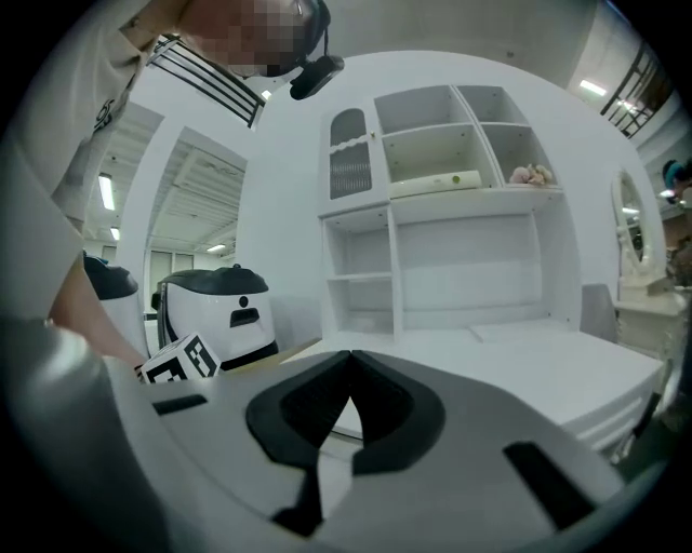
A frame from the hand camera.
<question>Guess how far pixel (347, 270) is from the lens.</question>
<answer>820 millimetres.</answer>
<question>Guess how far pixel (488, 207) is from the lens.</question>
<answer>510 millimetres.</answer>
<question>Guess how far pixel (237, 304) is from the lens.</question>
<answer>645 millimetres.</answer>
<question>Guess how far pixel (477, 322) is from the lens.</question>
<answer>596 millimetres.</answer>
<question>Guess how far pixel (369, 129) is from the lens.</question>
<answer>559 millimetres.</answer>
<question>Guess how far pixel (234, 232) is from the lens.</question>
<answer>3902 millimetres.</answer>
